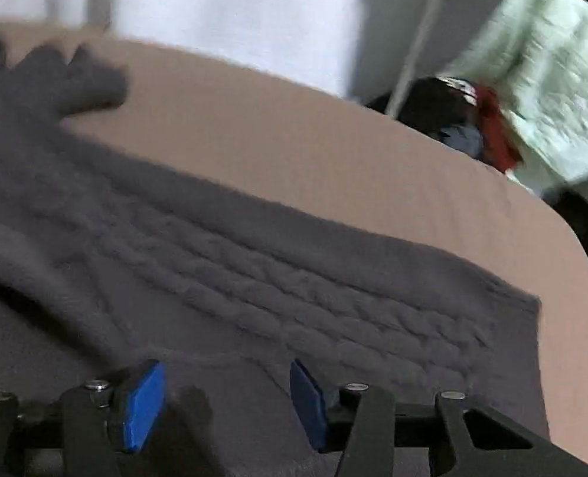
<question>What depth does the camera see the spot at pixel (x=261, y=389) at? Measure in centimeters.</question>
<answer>about 22.9 cm</answer>
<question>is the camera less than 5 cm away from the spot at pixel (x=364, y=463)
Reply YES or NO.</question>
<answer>NO</answer>
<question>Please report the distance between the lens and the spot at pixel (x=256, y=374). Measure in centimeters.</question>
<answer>about 23.5 cm</answer>
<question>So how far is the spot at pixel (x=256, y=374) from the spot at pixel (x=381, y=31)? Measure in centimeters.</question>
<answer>about 91.3 cm</answer>
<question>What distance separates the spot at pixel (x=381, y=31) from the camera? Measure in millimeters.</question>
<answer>about 923 mm</answer>
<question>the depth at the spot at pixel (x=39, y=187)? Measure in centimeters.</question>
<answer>about 26.8 cm</answer>
